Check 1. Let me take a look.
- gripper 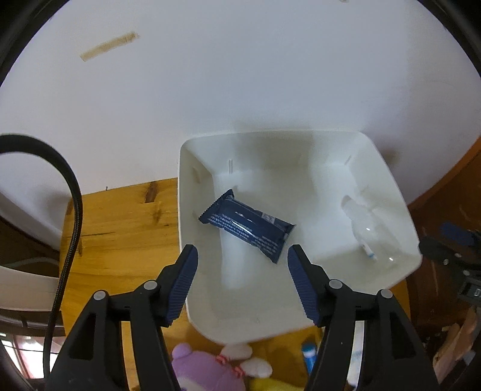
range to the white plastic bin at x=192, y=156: 25.5 centimetres
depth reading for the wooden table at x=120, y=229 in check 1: 26.3 centimetres
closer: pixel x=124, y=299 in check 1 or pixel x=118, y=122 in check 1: pixel x=124, y=299 in check 1
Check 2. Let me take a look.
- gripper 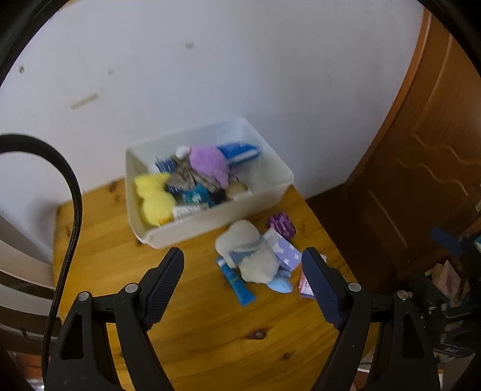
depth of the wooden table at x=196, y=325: 24.9 centimetres
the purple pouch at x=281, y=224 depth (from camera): 34.7 centimetres
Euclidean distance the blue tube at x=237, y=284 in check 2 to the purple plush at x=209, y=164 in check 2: 22.8 centimetres
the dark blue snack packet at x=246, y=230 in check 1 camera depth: 24.3 centimetres
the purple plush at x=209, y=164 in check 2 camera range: 35.2 centimetres
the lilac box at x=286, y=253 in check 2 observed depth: 29.8 centimetres
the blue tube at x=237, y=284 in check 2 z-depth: 28.4 centimetres
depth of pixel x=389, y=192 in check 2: 88.3 centimetres
